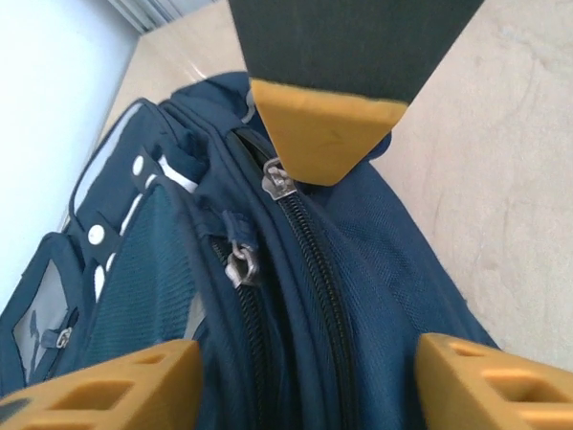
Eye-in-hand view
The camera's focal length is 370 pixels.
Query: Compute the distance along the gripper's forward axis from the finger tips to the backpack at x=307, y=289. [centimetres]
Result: 1.8 cm
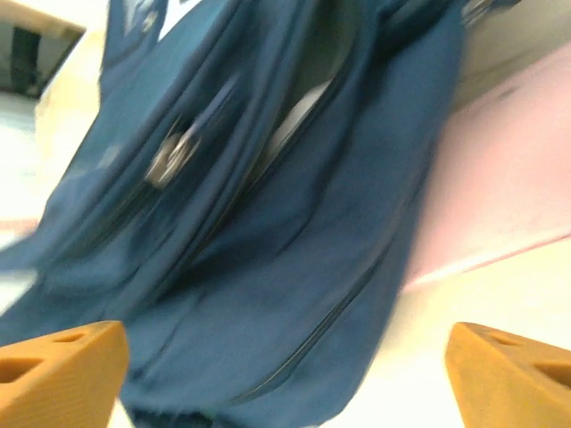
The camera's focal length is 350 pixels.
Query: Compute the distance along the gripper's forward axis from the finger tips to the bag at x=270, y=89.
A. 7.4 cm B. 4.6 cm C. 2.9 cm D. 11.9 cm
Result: A
